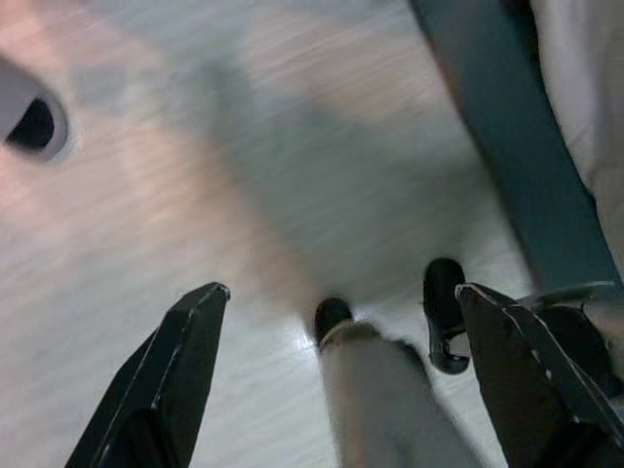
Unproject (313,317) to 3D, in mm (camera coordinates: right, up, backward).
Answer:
(-3, -139, -639)

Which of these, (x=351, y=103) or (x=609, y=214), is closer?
(x=609, y=214)

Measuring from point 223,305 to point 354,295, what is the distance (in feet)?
1.795

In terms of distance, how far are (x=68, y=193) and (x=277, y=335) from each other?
1.323 feet

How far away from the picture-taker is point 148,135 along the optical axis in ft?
2.112

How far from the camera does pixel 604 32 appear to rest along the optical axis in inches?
13.15

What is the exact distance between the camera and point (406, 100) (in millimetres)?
666

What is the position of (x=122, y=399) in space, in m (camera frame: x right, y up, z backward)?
(-0.033, -0.029, -0.067)

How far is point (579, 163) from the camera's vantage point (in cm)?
41.4

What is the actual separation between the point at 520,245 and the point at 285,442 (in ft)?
1.630

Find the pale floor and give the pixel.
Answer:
(195, 175)

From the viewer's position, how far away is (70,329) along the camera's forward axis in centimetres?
61.9

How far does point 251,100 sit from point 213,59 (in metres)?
0.094

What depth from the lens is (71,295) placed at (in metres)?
0.621

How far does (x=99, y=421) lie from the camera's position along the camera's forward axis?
0.064 meters

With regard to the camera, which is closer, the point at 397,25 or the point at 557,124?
the point at 557,124

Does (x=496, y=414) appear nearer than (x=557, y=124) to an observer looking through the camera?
Yes

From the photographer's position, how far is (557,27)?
0.368 m
